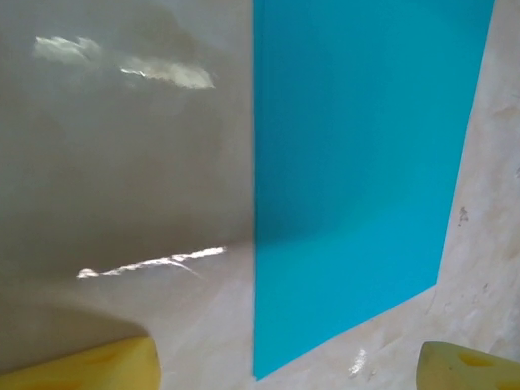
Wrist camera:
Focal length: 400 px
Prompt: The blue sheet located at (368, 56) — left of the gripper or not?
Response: Nope.

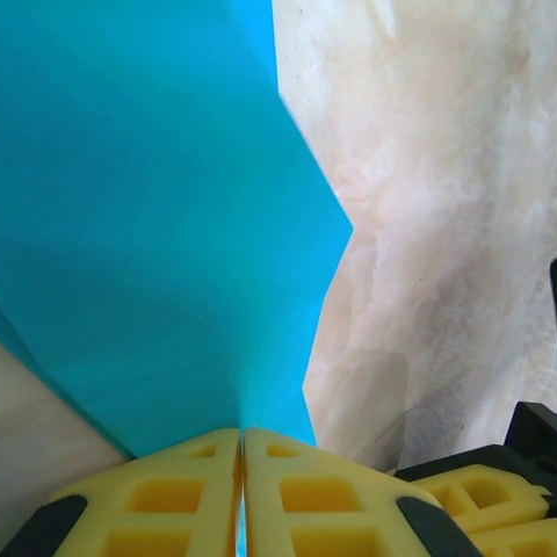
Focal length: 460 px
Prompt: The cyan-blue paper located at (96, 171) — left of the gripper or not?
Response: Yep.

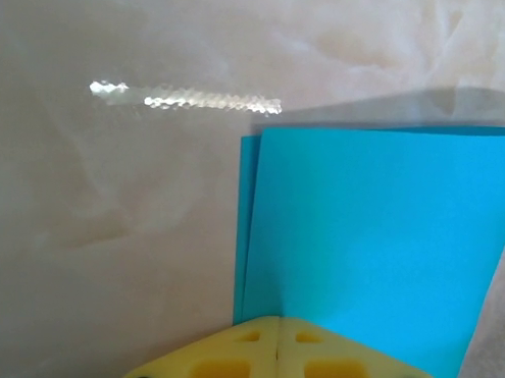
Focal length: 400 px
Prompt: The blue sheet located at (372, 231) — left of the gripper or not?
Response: Nope.

